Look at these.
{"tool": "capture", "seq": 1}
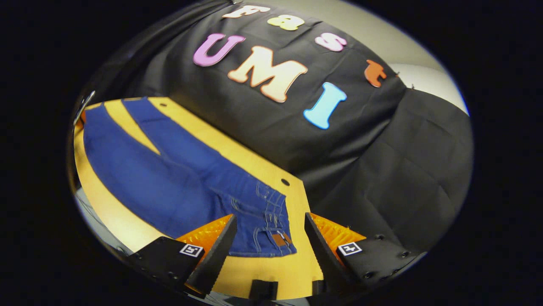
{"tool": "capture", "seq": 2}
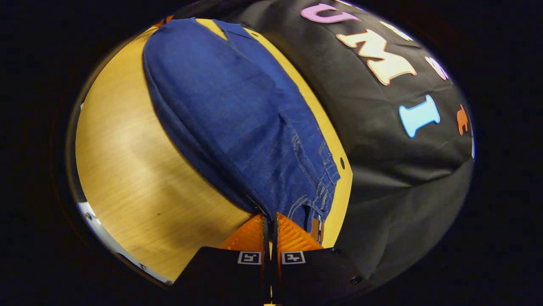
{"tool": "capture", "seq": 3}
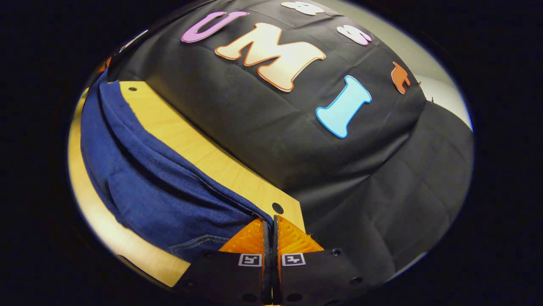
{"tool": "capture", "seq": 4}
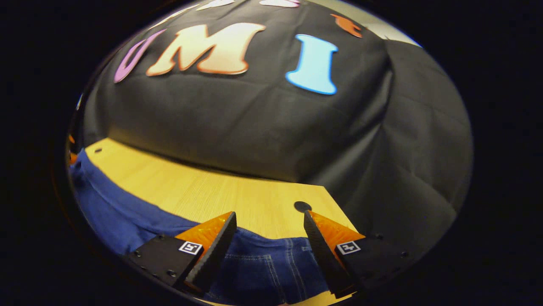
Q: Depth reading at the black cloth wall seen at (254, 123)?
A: approx. 14.3 in
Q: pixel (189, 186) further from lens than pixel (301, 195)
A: no
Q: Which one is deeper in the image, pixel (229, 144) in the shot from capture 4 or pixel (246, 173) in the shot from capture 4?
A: pixel (246, 173) in the shot from capture 4
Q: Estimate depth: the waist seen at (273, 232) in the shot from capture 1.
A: approx. 14.5 in
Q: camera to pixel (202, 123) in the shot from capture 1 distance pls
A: approx. 27.2 in
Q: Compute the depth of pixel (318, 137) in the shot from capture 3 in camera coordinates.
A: approx. 18.3 in
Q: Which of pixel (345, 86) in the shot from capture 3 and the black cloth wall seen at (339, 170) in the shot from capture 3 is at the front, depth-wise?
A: pixel (345, 86) in the shot from capture 3
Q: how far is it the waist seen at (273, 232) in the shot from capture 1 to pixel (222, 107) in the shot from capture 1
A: approx. 27.2 in
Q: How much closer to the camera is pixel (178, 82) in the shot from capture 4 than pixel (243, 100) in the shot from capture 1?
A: 14.3 in
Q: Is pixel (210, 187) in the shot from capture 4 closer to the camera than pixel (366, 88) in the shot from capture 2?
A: yes
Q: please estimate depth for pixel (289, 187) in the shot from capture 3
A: approx. 24.5 in
